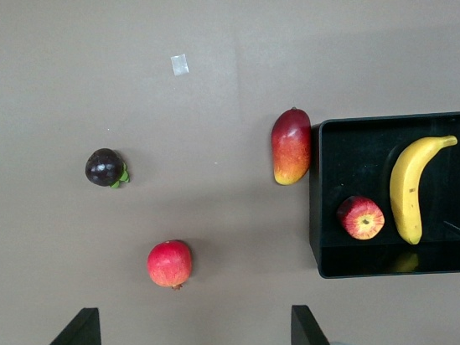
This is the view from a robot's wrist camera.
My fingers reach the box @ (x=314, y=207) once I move 16 centimetres right, 1 centimetre up and 36 centimetres forward.
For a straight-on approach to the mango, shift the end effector 12 centimetres right and 10 centimetres up.
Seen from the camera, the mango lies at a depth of 49 centimetres.
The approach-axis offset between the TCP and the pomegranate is 37 centimetres.
